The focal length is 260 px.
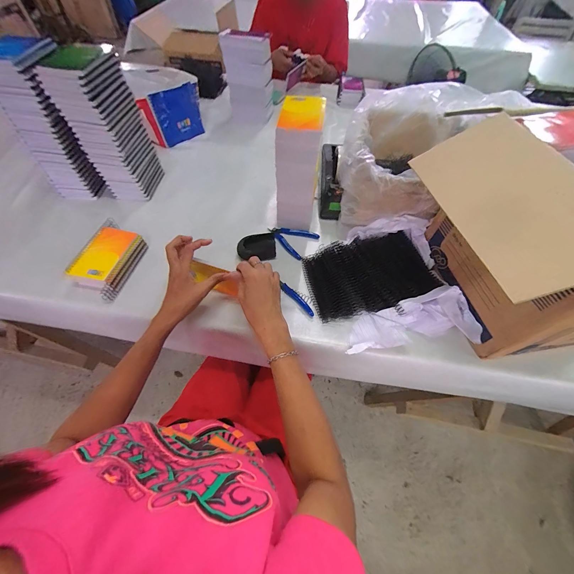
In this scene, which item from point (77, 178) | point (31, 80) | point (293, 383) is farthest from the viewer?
point (77, 178)

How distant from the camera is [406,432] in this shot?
1.098m

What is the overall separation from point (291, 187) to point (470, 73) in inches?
53.34

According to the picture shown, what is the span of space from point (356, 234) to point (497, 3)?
2056mm

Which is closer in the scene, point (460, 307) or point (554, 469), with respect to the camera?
point (460, 307)

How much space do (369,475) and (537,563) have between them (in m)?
0.555

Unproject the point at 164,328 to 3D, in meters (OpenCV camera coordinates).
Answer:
(-0.201, 0.067, 0.430)

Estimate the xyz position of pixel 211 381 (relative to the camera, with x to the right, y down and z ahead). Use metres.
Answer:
(-0.181, 0.225, 0.623)

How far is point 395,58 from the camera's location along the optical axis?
1.348 m

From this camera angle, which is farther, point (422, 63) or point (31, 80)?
point (422, 63)

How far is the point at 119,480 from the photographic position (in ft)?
0.684

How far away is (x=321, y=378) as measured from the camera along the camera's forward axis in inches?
47.74

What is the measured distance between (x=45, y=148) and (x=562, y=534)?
1869 mm

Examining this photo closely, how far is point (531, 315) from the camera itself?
0.374 m

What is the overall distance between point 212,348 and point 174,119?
63.7 cm

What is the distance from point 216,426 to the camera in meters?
0.404

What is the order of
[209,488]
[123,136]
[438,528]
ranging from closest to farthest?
[209,488] < [123,136] < [438,528]

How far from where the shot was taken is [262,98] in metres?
0.820

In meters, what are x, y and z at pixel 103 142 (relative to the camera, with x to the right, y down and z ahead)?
(-0.371, -0.292, 0.528)

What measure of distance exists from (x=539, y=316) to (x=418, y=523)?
0.987m

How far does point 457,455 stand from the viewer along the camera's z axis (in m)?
1.031

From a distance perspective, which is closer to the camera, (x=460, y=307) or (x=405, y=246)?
(x=460, y=307)

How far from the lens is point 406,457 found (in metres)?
1.048
